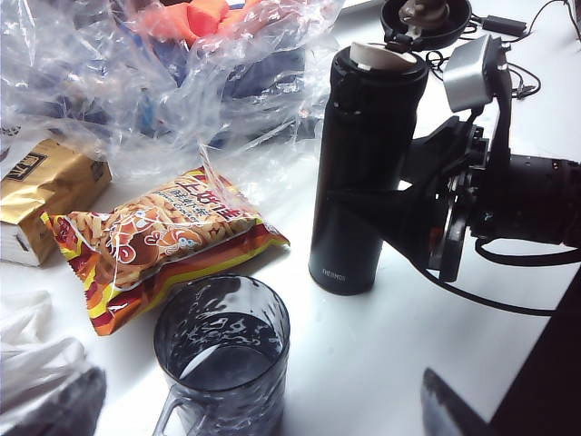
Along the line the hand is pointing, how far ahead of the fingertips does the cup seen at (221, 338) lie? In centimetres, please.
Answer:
15.0
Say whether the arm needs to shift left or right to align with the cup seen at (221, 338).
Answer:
left
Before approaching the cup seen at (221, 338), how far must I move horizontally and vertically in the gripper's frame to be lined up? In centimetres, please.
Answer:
4.7 to the left; 13.6 down
